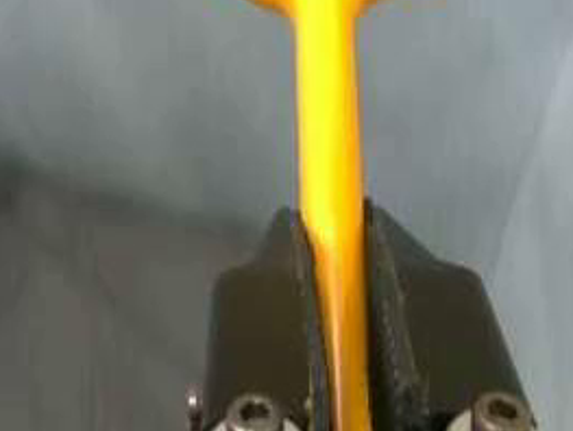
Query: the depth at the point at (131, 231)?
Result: The point at (131, 231) sits about 43.9 centimeters away.
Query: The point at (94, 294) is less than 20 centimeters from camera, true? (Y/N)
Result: N.
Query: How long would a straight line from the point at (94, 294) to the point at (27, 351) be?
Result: Estimated: 4.6 centimeters.
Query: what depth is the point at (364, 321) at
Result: Maybe 12.0 centimeters.
